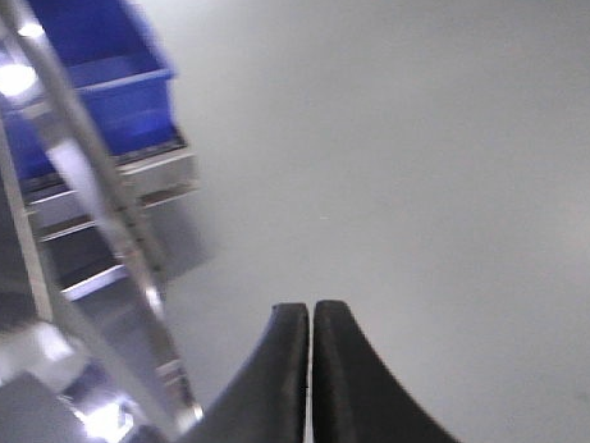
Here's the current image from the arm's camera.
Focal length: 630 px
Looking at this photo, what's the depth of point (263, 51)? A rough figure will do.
around 6 feet
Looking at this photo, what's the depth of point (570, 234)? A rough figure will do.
around 4 feet
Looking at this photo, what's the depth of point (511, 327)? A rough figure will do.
around 4 feet
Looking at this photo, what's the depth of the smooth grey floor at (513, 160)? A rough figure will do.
around 5 feet
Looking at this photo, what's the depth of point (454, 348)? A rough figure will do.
around 4 feet
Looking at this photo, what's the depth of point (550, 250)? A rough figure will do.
around 4 feet
